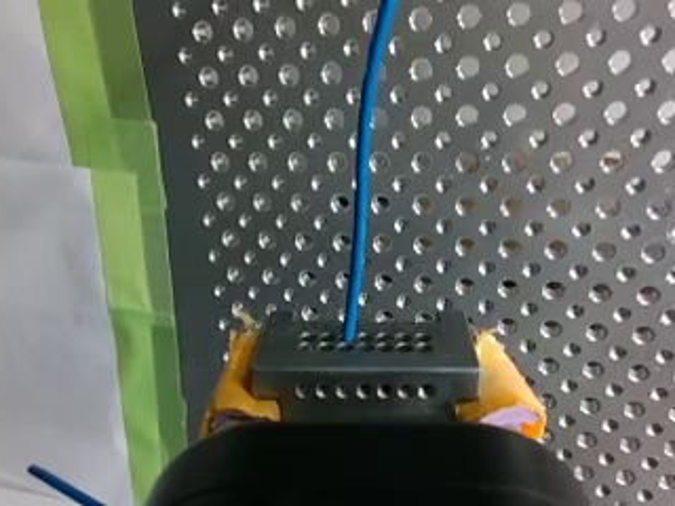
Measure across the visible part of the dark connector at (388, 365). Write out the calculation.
Real span ≈ 4.0 cm
Opposite edges: (254, 365), (477, 365)
Span in the image = 477 - 254 = 223 px
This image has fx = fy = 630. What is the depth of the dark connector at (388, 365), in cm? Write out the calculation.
Depth = focal length * real span / span in the image = 630 * 4.0 / 223 = 11.3 cm
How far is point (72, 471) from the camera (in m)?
0.42
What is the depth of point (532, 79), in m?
0.26
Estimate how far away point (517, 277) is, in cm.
29.6
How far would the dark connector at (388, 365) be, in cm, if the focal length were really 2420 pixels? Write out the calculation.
Depth = focal length * real span / span in the image = 2420 * 4.0 / 223 = 43.4 cm
